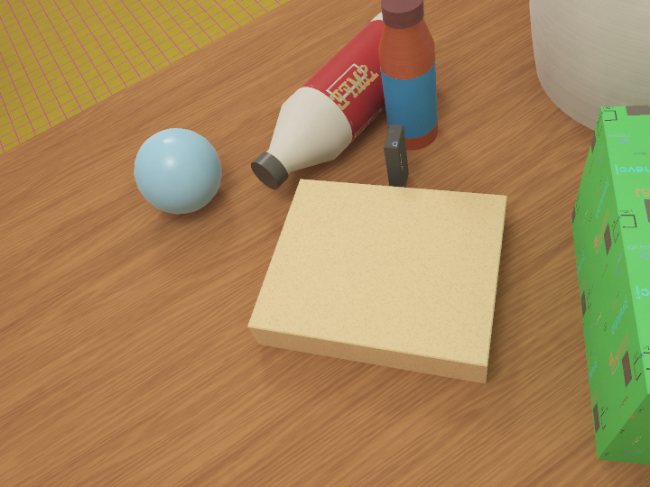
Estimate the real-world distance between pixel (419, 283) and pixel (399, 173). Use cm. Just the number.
10.3

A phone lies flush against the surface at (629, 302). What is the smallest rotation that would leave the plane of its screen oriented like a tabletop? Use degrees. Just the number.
88

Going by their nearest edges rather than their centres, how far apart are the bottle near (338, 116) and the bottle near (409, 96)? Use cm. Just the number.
0.4

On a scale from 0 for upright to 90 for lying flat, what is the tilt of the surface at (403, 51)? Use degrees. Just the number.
18

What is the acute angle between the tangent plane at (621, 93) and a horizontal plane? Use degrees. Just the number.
82

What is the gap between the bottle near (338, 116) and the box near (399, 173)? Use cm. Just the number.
4.1

